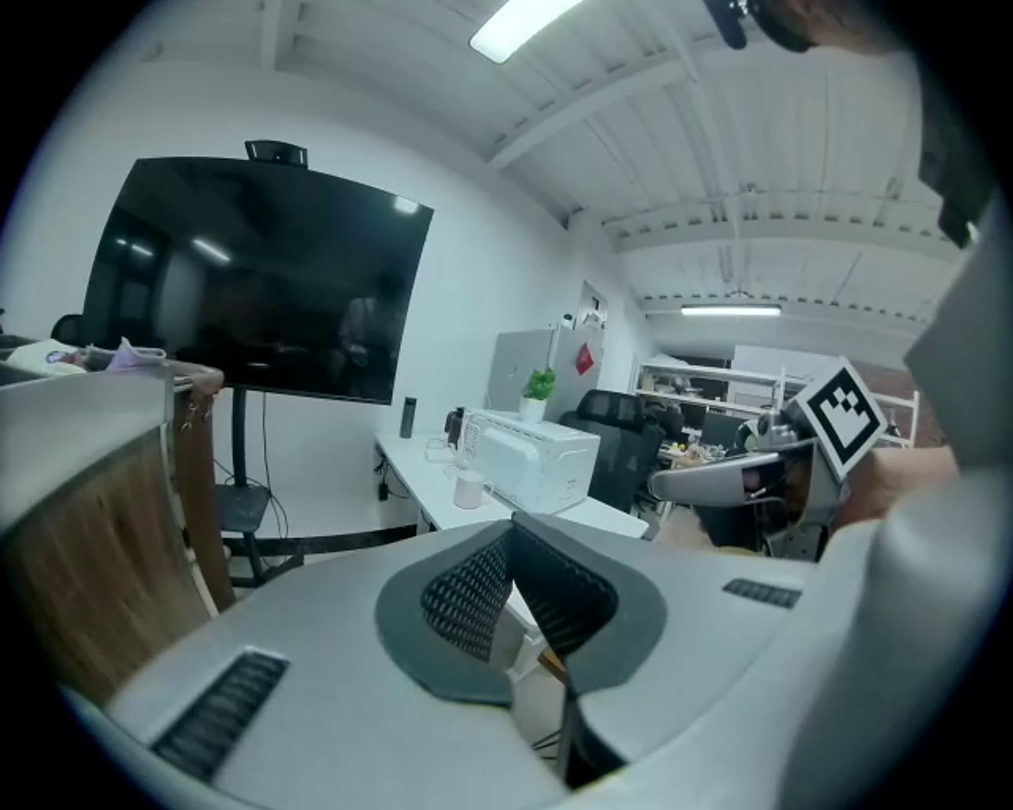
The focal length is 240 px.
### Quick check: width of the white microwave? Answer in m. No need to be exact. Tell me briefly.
My estimate is 0.25 meters.

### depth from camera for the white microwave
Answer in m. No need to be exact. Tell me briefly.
Approximately 0.65 meters.

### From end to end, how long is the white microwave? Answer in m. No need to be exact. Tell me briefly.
I make the white microwave about 0.49 meters.

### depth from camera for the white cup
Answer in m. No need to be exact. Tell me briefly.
About 0.66 meters from the camera.

